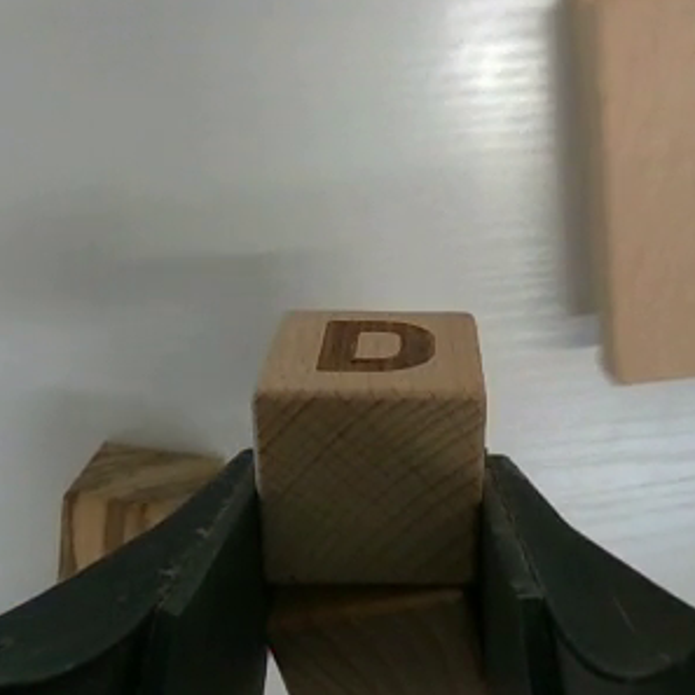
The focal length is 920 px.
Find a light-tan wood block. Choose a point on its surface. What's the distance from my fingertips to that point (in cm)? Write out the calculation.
Where the fingertips would meet: pixel (374, 468), depth ≈ 14.9 cm
Light-tan wood block: pixel (368, 410), depth ≈ 11.5 cm
Forward = object depth − fingertip depth = 11.5 − 14.9 = -3.4 cm
Right of the fingertips ≈ 0.1 cm
Down from the fingertips ≈ -1.1 cm
Total distance = √(forward² + right² + down²) = √((-3.4)² + 0.1² + (-1.1)²) = 3.6 cm
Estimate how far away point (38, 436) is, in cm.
21.5
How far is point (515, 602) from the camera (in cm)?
8.5
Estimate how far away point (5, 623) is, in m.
0.080
